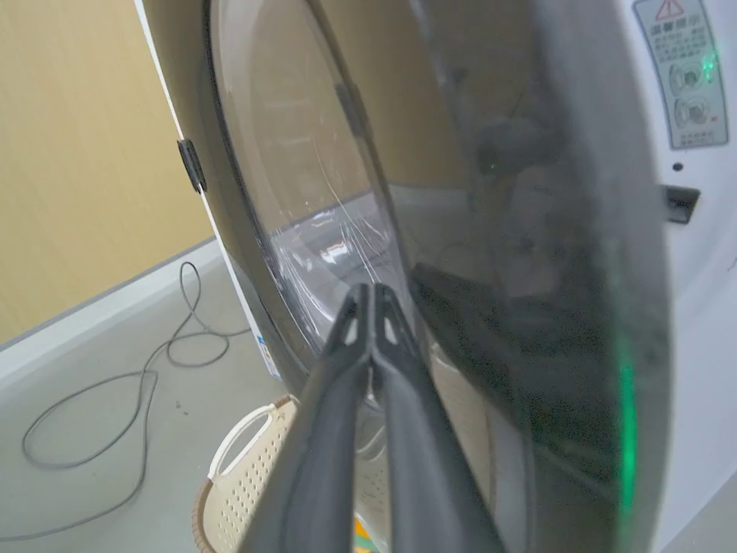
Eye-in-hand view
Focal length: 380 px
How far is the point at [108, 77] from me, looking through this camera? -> 0.841 m
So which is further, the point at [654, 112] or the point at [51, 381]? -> the point at [51, 381]
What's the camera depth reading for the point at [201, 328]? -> 0.931 m
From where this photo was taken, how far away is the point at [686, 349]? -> 0.242 m
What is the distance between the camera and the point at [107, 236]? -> 0.945 m
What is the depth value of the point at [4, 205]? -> 0.769 m
